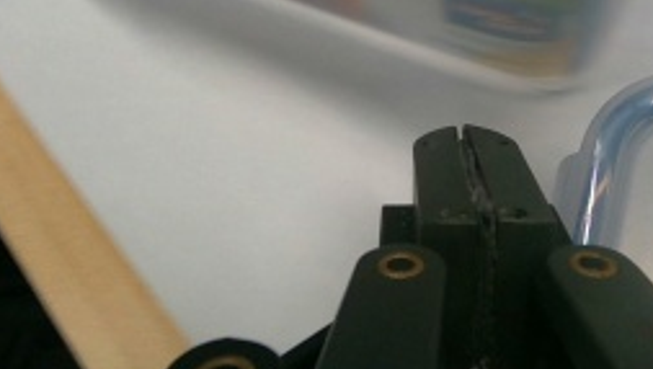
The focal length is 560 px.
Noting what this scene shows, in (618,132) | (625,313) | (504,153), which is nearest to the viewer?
(625,313)

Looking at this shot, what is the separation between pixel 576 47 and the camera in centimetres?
15.1

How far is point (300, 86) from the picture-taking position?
0.178 m

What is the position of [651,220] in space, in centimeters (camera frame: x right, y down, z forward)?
(7.6, 0.9, 12.2)

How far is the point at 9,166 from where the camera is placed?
223mm

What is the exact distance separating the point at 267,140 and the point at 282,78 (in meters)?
0.022

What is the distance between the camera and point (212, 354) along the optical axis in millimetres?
62

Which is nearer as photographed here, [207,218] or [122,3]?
[207,218]

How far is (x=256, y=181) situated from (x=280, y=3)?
0.065 m

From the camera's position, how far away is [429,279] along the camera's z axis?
0.069 m

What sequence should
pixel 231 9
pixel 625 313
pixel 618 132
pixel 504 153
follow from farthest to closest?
pixel 231 9 > pixel 618 132 > pixel 504 153 > pixel 625 313

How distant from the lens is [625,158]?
13.4cm

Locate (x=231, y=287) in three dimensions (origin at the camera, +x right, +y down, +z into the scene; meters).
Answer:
(-0.025, 0.028, 0.164)

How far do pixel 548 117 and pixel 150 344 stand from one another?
0.133m

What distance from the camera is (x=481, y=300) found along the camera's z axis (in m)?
0.077

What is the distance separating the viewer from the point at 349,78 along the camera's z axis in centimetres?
17.4

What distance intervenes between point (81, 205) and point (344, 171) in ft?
0.321

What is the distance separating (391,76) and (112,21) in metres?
0.108

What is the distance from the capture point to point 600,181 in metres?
0.131

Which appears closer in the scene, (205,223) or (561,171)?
(561,171)

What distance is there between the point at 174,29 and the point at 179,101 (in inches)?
1.20

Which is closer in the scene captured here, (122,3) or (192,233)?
(192,233)

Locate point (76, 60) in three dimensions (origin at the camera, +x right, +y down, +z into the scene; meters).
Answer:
(-0.087, -0.044, 0.210)
